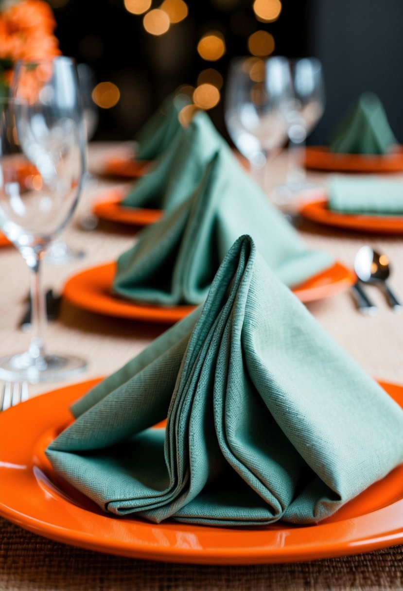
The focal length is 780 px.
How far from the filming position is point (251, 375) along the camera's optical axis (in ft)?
1.38

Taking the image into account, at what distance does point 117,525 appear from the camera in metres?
0.39

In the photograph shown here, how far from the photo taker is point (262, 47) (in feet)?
12.8

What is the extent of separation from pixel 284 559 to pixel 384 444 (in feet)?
0.39

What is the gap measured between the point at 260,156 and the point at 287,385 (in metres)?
1.08

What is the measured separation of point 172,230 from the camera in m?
0.81

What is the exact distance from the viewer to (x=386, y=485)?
445mm

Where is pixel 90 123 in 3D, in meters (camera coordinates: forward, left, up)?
(1.83, 0.26, 0.40)

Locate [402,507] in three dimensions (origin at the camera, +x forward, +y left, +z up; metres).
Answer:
(0.40, -0.10, -0.11)

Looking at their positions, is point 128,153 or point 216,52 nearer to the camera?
point 128,153

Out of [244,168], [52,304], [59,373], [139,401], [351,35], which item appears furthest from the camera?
[351,35]

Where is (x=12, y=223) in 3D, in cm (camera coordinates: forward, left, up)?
(69, 17, 6)

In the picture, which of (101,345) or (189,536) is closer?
(189,536)

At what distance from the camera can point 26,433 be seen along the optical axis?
0.51 m

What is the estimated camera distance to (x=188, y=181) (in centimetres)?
112

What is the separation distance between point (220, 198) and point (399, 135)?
3089 mm

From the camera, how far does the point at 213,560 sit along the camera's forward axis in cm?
35

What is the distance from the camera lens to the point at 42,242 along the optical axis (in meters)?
0.71

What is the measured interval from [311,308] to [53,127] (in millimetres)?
341

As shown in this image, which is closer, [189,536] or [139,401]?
[189,536]

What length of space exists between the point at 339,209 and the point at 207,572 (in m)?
0.95

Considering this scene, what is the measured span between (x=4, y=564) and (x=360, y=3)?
3669 mm

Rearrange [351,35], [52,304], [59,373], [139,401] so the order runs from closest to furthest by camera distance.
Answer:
[139,401] < [59,373] < [52,304] < [351,35]
